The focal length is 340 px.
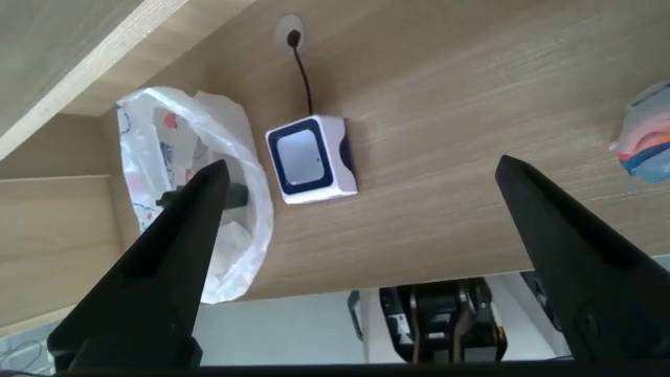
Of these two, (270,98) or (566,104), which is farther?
(270,98)

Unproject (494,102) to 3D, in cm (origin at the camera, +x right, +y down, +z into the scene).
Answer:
(18.4, -9.9, 39.4)

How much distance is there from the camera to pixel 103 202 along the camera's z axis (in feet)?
2.596

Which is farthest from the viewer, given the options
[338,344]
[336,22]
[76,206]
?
[338,344]

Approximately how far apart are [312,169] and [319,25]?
21.8cm

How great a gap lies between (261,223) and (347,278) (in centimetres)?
15.0

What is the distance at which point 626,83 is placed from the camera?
1.099 feet

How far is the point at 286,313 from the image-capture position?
1534mm

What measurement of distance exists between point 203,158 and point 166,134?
3.12 inches

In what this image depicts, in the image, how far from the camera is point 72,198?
29.18 inches

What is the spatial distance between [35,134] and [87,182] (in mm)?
135

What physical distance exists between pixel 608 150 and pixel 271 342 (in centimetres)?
155.7

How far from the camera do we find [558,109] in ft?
1.194

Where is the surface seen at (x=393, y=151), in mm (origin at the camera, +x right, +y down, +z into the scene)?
(77, -49, 458)

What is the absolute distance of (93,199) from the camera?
2.545 feet

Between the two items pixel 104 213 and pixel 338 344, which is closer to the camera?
pixel 104 213

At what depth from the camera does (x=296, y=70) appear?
0.524 m

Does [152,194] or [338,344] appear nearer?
[152,194]

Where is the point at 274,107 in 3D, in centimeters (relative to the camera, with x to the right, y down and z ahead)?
(-9.7, -13.0, 55.0)

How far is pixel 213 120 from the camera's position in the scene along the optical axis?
51.8cm

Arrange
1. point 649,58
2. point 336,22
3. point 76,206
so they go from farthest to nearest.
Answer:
point 76,206 > point 336,22 > point 649,58

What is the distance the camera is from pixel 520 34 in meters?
0.376

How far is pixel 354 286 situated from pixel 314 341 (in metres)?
1.100
